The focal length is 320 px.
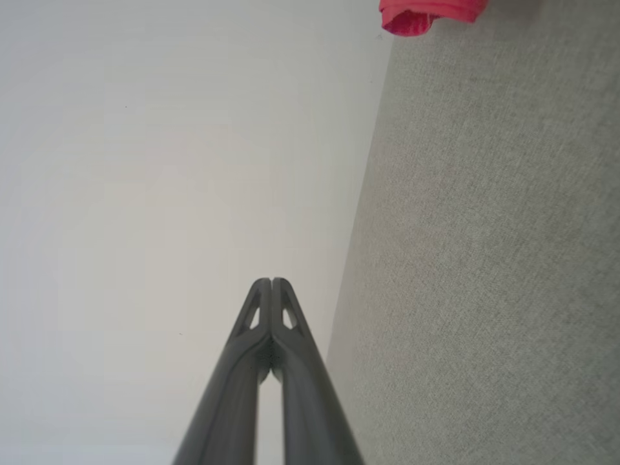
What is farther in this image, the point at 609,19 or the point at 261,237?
the point at 261,237

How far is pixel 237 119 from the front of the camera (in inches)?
20.48

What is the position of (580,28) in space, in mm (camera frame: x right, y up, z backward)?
(108, 82, -134)

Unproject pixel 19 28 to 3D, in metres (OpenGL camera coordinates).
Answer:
(-0.400, 0.285, -0.376)

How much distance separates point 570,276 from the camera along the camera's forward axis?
0.140 meters

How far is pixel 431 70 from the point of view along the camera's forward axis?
0.244 meters

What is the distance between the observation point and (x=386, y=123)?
1.051 ft

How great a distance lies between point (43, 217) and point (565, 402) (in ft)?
2.191

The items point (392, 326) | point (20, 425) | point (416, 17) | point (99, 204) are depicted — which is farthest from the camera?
point (20, 425)

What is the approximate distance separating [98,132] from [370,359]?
510mm

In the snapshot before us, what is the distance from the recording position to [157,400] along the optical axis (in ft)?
2.347

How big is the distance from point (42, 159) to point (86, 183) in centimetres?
7.4

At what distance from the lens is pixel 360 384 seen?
0.363 m

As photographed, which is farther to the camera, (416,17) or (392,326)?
(392,326)

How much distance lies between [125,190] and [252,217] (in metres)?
0.226

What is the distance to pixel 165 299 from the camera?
0.609 m

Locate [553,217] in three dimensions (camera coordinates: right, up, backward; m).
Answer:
(0.104, 0.006, -0.148)

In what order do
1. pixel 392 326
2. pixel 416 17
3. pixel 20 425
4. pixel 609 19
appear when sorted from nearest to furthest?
pixel 609 19 → pixel 416 17 → pixel 392 326 → pixel 20 425

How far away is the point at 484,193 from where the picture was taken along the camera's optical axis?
18.7 centimetres

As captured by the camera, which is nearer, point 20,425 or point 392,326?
point 392,326

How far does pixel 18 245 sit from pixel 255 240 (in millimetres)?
423

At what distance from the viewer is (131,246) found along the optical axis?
0.551m

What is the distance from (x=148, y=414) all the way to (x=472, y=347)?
820mm
